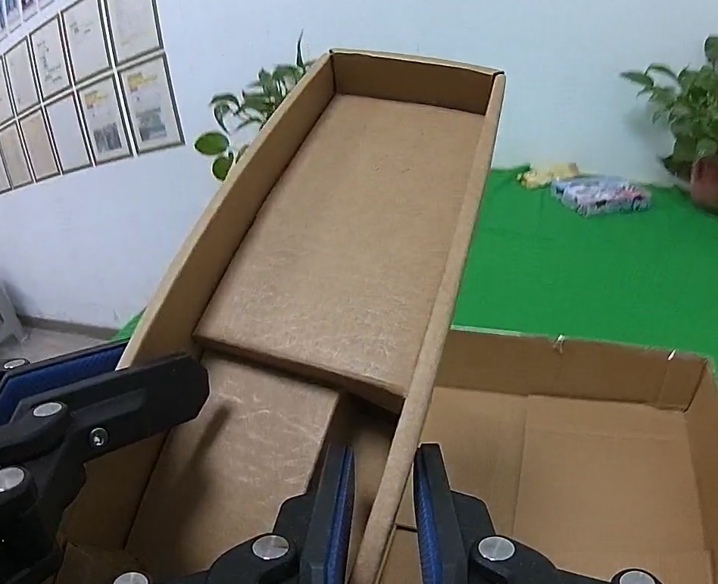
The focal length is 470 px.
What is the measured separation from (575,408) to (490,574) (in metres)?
0.404

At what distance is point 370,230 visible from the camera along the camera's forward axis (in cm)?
17.1

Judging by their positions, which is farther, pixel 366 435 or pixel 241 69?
pixel 241 69

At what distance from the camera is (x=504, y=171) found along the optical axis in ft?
3.418

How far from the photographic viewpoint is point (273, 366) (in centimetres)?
15.0

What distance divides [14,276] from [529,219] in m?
2.914

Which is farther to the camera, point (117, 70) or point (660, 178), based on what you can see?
point (117, 70)

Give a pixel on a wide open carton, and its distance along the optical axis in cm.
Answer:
(709, 460), 30.7 cm

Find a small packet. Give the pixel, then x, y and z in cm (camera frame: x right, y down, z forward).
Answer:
(602,194), at (47.5, -20.3, 81.7)

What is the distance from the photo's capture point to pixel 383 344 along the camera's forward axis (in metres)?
0.144

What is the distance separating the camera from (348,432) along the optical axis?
0.464ft

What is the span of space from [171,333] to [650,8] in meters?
1.118

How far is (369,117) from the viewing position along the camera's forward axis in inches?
8.20

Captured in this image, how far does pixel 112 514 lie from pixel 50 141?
6.960ft

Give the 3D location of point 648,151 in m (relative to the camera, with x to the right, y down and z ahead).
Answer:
(0.676, -0.353, 0.916)

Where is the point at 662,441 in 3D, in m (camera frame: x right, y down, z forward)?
(0.290, 0.138, 0.360)

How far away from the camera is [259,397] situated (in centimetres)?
14.4

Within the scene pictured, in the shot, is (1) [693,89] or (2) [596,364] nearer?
(2) [596,364]

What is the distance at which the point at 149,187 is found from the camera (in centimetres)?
154.9
